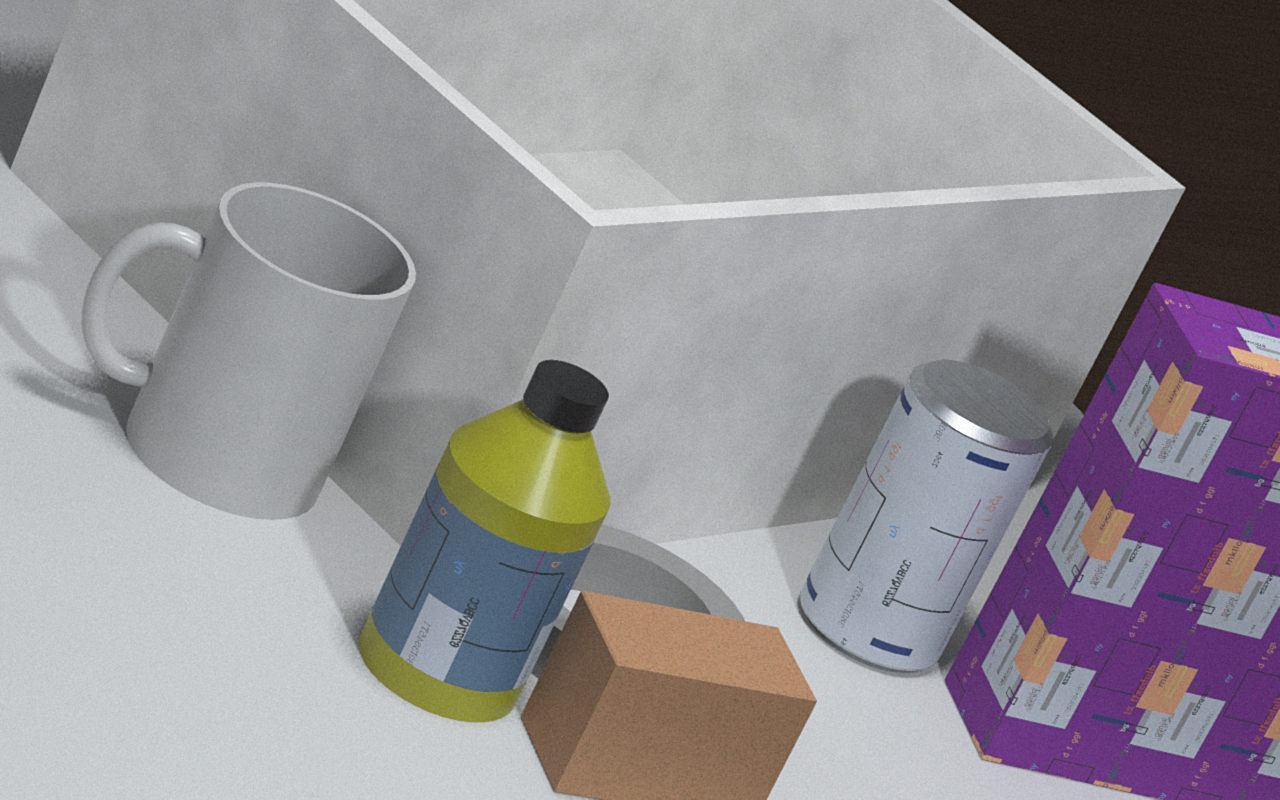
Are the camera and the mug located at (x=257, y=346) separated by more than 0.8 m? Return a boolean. true
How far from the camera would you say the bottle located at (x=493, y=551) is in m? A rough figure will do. 1.8
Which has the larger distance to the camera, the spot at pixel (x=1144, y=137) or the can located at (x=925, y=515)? spot at pixel (x=1144, y=137)
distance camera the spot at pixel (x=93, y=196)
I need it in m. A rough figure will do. 2.0
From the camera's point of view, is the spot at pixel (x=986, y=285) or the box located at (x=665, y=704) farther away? spot at pixel (x=986, y=285)
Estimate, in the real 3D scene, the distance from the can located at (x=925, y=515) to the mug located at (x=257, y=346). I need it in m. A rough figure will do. 0.3
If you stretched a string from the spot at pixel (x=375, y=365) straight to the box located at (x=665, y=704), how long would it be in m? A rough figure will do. 0.2
